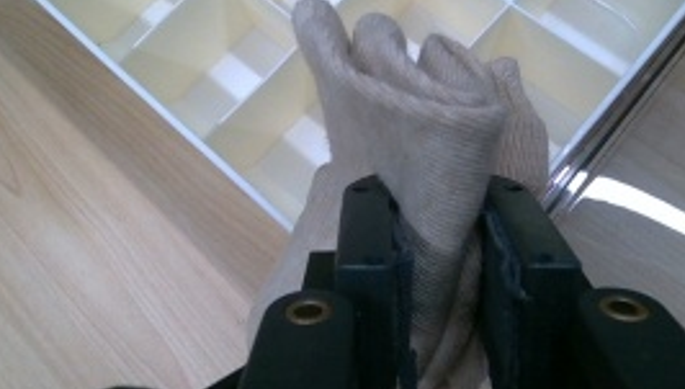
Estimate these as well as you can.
Q: What's the depth of the surface at 238,346 in this frame?
A: It's about 0.26 metres away.
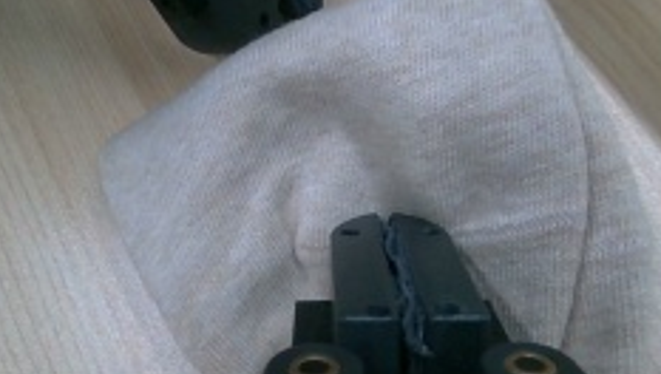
Q: What's the depth of the surface at 469,97 in this frame?
A: It's about 0.09 metres away.
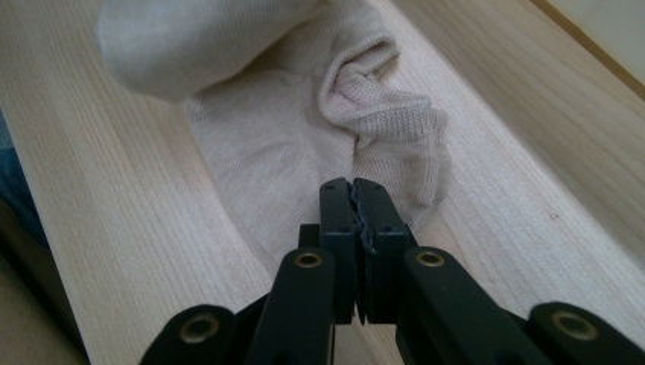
Q: What's the depth of the sock seen at 305,143 in this frame?
A: It's about 0.11 metres away.
